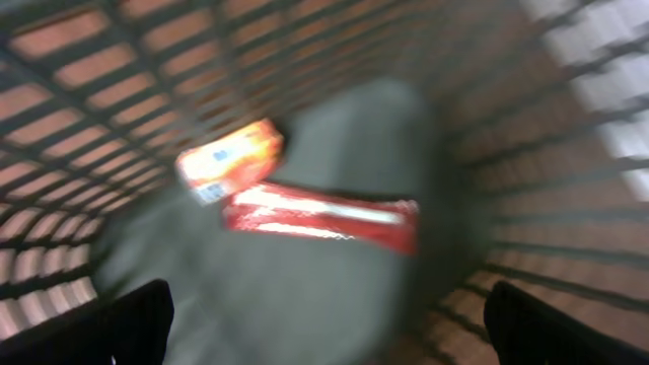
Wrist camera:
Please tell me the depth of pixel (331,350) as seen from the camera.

308 millimetres

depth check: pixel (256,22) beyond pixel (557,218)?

no

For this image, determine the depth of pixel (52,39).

115 millimetres

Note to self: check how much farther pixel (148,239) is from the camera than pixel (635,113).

101 millimetres

